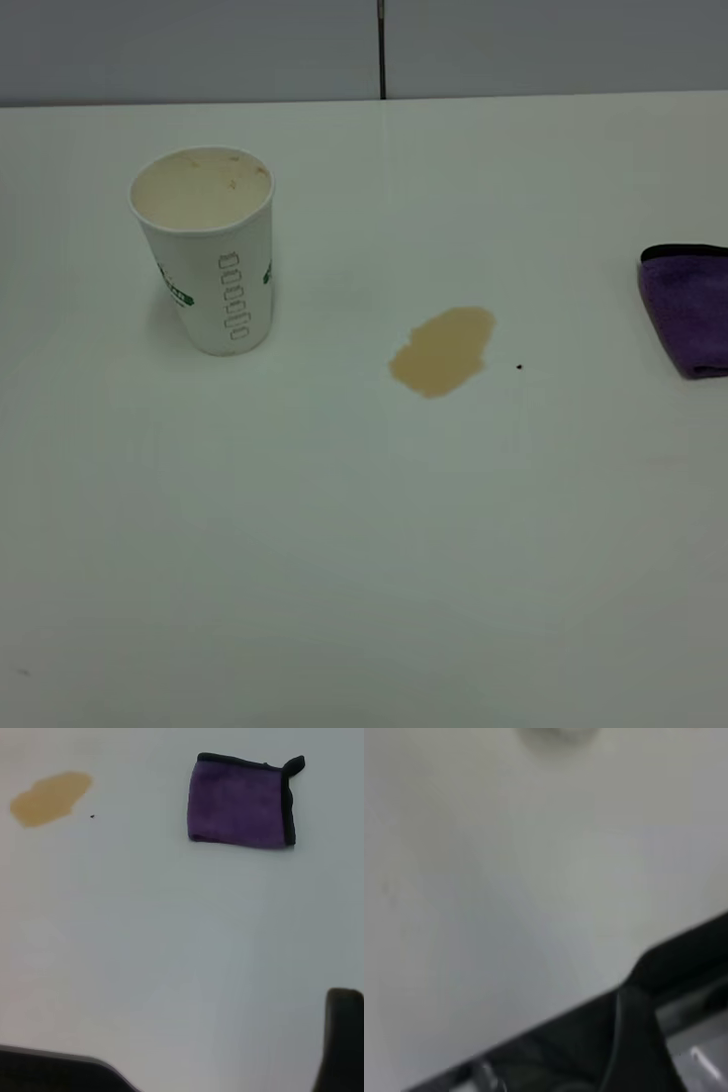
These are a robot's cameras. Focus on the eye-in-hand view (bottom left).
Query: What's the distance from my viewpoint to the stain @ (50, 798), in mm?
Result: ~605 mm
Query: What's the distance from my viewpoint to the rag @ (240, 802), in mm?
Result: ~607 mm
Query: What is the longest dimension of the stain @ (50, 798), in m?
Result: ~0.090 m
